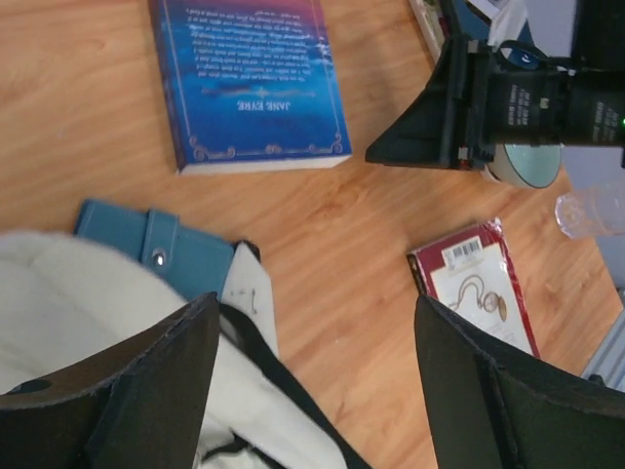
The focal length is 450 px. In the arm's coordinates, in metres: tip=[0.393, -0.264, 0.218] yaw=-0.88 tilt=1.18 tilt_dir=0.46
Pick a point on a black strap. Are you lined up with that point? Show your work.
Black strap: pixel (288, 387)
Where the gripper would land if it went straight down: (173, 328)
Gap right in the picture ≈ 0.090 m
Gap up in the picture ≈ -0.042 m
Picture right, in the arm's axes = (cos(yaw), sin(yaw)) = (cos(-0.88), sin(-0.88)) = (0.637, -0.771)
Picture up, in the arm's axes = (-sin(yaw), cos(yaw)) = (0.771, 0.637)
Move = gap right × picture right + gap up × picture up = 0.090 × (0.637, -0.771) + (-0.042) × (0.771, 0.637) = (0.025, -0.096) m
Target = tip + move = (0.393, -0.264) + (0.025, -0.096) = (0.418, -0.360) m
Length of the move = √(0.025² + (-0.096)²) = 0.099 m
Lined up (within 0.02 m)? 0.099 ≥ 0.02, so no
